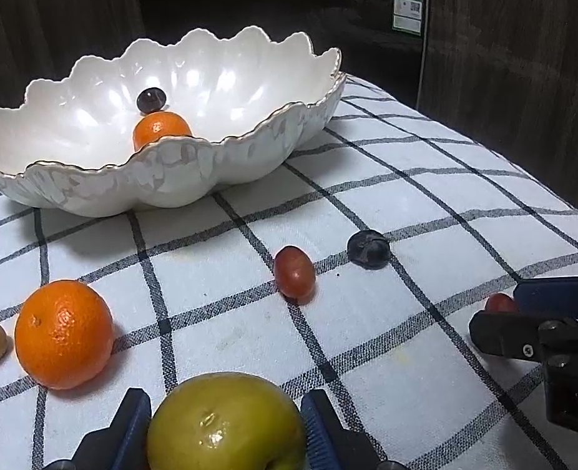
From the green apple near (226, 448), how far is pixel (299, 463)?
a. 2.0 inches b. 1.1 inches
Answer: b. 1.1 inches
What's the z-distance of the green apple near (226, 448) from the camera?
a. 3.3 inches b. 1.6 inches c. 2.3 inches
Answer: a. 3.3 inches
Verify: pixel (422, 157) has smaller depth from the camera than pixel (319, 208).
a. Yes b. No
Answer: b. No
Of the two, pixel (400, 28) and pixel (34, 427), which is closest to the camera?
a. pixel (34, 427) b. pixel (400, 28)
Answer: a. pixel (34, 427)
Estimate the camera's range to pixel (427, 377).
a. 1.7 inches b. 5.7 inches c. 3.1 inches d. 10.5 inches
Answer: b. 5.7 inches
